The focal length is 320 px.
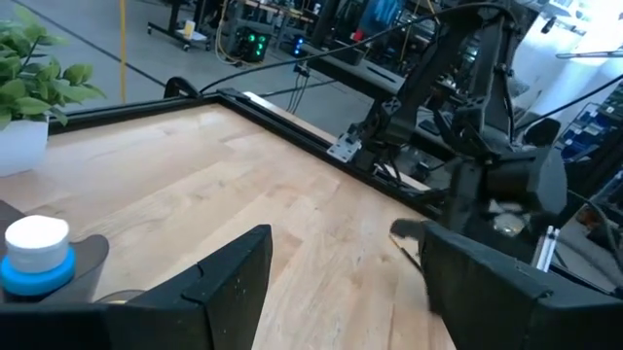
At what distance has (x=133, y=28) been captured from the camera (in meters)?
3.99

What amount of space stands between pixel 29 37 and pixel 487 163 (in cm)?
51.8

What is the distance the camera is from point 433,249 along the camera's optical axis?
0.10 metres

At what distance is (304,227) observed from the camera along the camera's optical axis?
0.46 meters

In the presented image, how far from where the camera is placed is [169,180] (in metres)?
0.43

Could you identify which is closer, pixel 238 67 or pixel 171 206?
pixel 171 206

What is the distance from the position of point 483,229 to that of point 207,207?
13.79 inches

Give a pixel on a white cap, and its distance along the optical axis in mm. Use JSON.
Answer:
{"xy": [38, 255], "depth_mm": 170}

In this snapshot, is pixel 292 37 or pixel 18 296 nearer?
pixel 18 296

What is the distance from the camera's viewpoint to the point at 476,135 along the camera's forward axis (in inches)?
15.93

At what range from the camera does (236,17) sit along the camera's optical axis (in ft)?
14.61

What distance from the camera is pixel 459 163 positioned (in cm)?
43.7

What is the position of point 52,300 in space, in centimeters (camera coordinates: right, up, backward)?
(-14.5, -6.8, -17.2)

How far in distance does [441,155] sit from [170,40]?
4366 mm

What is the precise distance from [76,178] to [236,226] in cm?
19.0

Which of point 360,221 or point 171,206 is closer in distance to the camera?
point 171,206

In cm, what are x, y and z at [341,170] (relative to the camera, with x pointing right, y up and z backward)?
(5.8, 1.7, -68.2)

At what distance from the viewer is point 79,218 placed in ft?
1.04
